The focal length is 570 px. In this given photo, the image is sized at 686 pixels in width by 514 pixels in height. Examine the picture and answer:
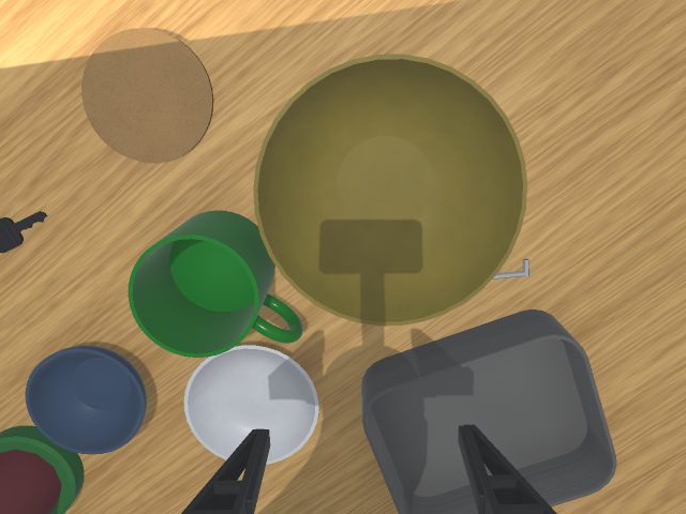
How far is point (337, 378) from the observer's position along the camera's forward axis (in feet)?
1.618

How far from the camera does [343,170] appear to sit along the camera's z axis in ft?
1.451

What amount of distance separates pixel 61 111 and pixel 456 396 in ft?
1.278

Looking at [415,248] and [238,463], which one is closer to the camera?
[238,463]

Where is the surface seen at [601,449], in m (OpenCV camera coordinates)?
(0.215, 0.160, 0.470)

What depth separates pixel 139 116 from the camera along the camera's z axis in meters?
0.434

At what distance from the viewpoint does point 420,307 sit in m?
0.416

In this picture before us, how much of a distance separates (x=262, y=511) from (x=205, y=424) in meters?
0.110

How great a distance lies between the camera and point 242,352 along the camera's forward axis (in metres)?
0.474

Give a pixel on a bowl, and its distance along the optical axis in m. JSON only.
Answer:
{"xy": [390, 190], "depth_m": 0.445}

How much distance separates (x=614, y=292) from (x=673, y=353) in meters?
0.080

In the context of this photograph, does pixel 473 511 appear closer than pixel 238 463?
No

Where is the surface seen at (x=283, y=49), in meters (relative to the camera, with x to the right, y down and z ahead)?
(-0.044, -0.153, 0.424)

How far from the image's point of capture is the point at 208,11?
41.7cm

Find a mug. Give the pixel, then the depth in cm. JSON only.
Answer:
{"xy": [207, 287], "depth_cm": 46.9}

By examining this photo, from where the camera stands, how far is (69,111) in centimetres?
43.8

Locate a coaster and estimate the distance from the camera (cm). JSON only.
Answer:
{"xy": [147, 95], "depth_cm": 43.0}

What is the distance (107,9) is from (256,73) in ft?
0.374

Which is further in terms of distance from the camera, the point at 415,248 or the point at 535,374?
the point at 535,374

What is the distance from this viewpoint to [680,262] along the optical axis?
0.461m

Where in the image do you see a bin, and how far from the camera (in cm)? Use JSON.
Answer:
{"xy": [496, 396], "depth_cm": 49.2}

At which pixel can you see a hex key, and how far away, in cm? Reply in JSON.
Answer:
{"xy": [516, 273], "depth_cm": 46.1}
